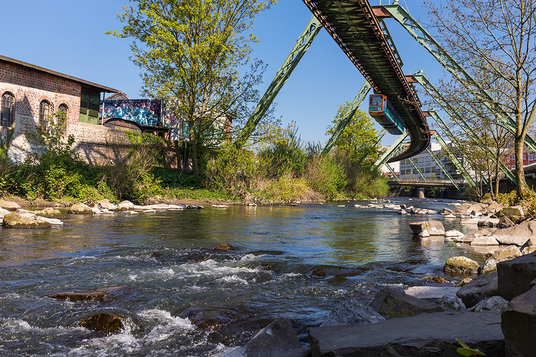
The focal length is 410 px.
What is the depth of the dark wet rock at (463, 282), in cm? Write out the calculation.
Endpoints: (455, 286), (471, 278)
Real span: about 21.8 cm
Span in the image = sqrt((471 - 455)^2 + (286 - 278)^2) = 18 px
Distance from the camera = focal length * real span / span in the image = 410 * 21.8 / 18 = 496.6 cm
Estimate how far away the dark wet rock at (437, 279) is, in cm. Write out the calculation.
Endpoints: (428, 278), (449, 280)
Real span: about 27.8 cm
Span in the image = sqrt((449 - 428)^2 + (280 - 278)^2) = 21 px
Distance from the camera = focal length * real span / span in the image = 410 * 27.8 / 21 = 542.8 cm
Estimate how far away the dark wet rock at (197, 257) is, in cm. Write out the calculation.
Endpoints: (186, 258), (208, 258)
Real span: about 35.1 cm
Span in the image = 208 - 186 = 22 px
Distance from the camera = focal length * real span / span in the image = 410 * 35.1 / 22 = 654.1 cm
